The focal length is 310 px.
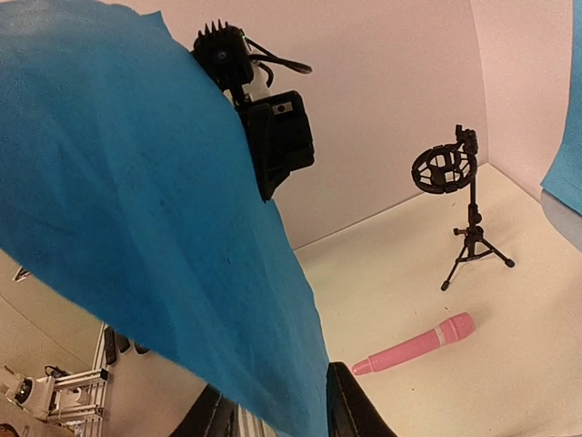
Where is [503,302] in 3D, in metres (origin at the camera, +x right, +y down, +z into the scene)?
(0.426, 0.163, 0.493)

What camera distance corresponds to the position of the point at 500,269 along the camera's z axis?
1.790 feet

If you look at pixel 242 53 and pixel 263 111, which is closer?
pixel 242 53

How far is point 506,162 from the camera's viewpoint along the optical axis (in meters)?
0.708

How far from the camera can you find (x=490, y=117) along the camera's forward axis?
2.278ft

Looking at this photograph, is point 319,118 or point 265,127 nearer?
point 265,127

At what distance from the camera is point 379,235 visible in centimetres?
76.6

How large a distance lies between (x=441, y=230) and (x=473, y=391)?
39.1cm

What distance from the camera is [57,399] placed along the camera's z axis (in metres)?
0.702

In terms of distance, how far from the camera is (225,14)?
49.9cm

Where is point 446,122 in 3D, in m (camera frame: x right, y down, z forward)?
(0.411, -0.246, 0.701)

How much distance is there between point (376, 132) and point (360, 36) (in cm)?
22.4

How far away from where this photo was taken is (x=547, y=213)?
0.133 m

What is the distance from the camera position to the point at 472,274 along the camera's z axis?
57.1 centimetres

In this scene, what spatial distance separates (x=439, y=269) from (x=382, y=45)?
19.62 inches

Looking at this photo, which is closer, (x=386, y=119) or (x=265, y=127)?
(x=265, y=127)

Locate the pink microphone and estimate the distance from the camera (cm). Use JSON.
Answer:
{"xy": [418, 344], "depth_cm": 51.6}

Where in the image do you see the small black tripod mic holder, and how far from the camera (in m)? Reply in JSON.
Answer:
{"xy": [474, 218], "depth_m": 0.497}
